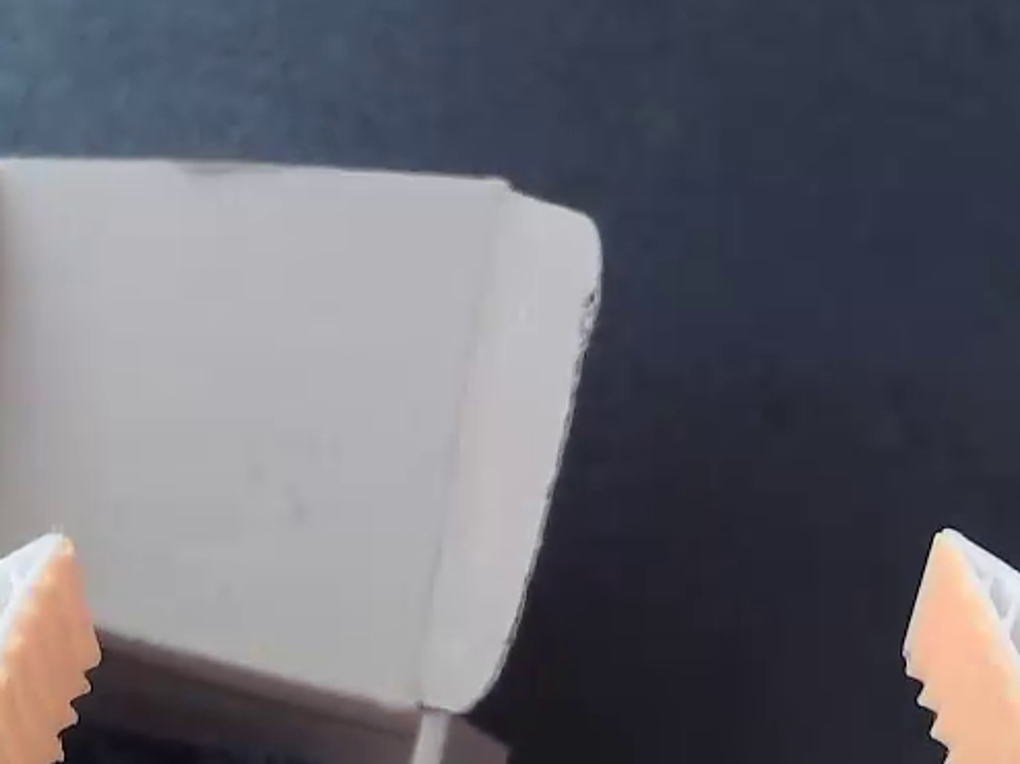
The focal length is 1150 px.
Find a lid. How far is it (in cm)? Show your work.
Location: (277, 387)
Edge pixels: (187, 651), (308, 170)
Size in pixels = √((308 - 187)² + (651 - 170)²) = 496 px
Real size ≈ 12.5 cm
Distance from the camera = focal length × real size / size in pixels = 1150 × 12.5 / 496 = 29.0 cm
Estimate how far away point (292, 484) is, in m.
0.265
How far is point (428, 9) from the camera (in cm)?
46.7
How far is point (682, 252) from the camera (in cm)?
39.2
